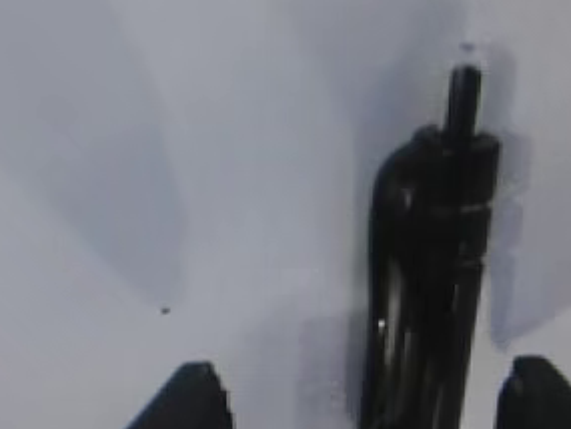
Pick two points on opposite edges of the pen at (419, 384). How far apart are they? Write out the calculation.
True size ≈ 1.3 cm
Edge pixels: (366, 377), (463, 391)
Apparent size = √((463 - 366)² + (391 - 377)²) = 98 px
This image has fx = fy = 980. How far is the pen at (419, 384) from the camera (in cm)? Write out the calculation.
Distance from the camera = focal length · true size / apparent size = 980 · 1.3 / 98 = 13.0 cm
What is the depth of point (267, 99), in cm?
12.6
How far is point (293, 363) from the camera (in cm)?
13.9
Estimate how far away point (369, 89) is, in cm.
12.7
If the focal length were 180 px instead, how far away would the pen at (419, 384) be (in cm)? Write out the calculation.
Distance from the camera = focal length · true size / apparent size = 180 · 1.3 / 98 = 2.4 cm
